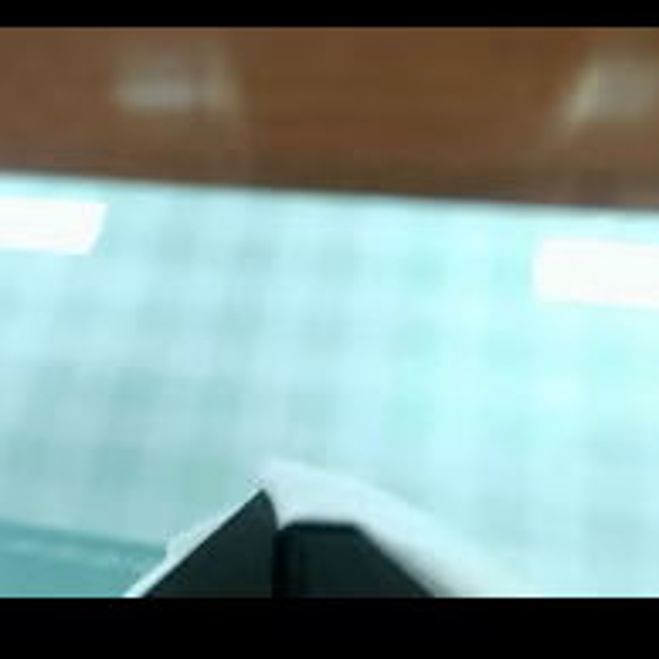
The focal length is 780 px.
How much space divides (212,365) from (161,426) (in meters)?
0.073

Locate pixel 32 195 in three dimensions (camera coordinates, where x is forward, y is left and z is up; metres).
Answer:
(0.816, 0.317, 0.143)

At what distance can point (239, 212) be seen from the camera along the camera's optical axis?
2.608 ft

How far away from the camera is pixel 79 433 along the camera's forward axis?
672 mm

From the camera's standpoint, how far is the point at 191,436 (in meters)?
0.667

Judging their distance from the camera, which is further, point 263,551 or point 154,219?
point 154,219

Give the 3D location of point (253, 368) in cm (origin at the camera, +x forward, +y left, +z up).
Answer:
(69.9, 6.9, -3.5)

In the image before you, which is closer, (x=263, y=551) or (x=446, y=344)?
(x=263, y=551)

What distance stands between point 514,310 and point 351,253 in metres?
0.163

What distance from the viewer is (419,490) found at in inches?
24.87

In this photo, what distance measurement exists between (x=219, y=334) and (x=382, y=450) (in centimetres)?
18.8

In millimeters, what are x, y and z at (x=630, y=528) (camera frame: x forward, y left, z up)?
(609, -229, -152)

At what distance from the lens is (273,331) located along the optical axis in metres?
0.720

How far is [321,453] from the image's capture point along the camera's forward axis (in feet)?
2.144

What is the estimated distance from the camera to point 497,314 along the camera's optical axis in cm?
72.0

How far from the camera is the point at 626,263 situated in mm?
740

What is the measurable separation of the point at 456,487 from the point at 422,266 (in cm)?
22.2

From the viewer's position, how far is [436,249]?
2.498ft

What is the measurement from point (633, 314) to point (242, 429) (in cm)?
36.0

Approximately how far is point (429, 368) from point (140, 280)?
0.957 feet

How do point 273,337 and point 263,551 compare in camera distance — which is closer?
point 263,551
